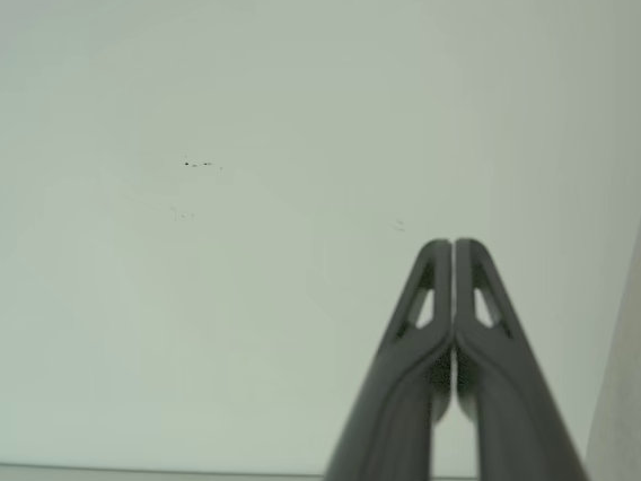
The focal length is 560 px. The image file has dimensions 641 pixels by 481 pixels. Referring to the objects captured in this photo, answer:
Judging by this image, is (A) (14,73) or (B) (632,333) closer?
(B) (632,333)

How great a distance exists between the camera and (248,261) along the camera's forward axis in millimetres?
783

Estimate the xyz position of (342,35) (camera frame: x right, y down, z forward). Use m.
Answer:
(0.023, -0.217, 0.589)

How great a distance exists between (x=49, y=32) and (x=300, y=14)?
0.855 feet

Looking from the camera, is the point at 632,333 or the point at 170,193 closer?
the point at 632,333

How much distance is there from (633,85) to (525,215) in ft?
0.676

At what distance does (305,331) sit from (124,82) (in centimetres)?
39.8

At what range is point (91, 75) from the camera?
65.4cm

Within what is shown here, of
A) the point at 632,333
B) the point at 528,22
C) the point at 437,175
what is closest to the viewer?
the point at 632,333

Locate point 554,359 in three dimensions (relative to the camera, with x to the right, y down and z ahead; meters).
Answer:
(0.361, 0.188, 0.816)

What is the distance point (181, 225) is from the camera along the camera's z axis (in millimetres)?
748

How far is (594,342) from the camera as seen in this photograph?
2.567 ft

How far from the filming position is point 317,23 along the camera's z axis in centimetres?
58.7

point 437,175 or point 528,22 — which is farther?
point 437,175

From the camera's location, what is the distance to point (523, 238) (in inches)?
27.46

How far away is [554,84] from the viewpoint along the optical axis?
564 millimetres

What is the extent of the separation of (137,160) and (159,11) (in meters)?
0.177

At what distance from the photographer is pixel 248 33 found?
61.0 centimetres

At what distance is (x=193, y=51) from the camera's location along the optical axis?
25.02 inches

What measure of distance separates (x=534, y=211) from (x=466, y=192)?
0.092m

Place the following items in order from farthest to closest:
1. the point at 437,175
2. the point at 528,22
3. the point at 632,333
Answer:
1. the point at 437,175
2. the point at 528,22
3. the point at 632,333

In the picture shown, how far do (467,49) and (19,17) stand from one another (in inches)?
18.11

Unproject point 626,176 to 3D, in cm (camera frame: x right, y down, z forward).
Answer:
(36.6, -7.8, 60.8)
